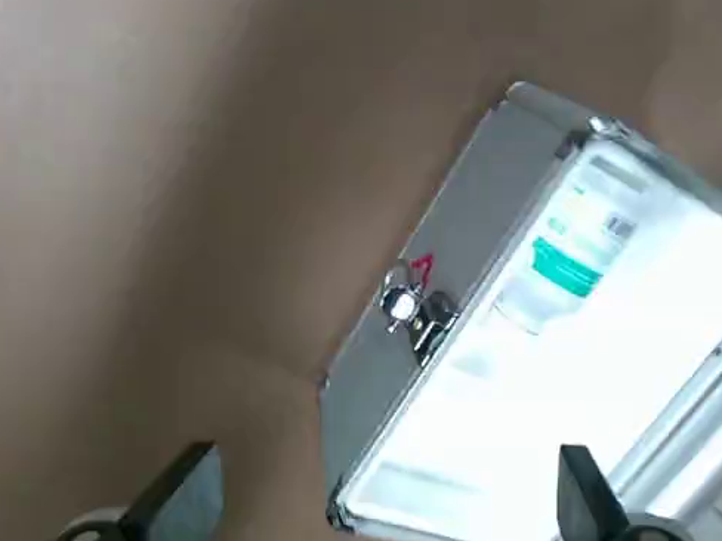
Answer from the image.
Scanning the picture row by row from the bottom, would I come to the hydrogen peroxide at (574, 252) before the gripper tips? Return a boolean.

false

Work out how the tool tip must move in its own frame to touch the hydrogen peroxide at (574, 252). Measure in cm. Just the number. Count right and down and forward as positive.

(8, -4, 11)

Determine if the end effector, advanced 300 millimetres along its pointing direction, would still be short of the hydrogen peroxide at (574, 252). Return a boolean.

false

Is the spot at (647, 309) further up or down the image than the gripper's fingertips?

up

